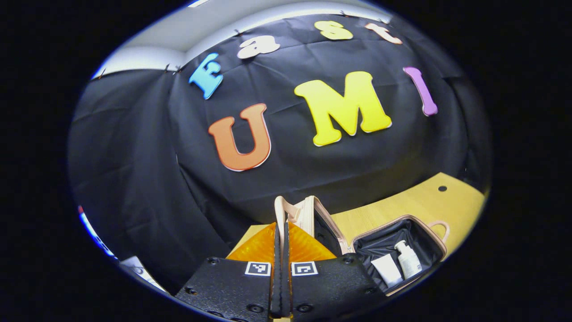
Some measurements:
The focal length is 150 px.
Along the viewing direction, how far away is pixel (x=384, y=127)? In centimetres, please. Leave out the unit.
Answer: 43.0
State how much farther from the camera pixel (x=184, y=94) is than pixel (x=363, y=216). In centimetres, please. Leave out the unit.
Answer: 14.1
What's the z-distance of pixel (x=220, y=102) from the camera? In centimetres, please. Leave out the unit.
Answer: 57.7
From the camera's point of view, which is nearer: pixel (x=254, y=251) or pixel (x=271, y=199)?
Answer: pixel (x=254, y=251)
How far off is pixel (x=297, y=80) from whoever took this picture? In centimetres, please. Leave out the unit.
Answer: 47.5
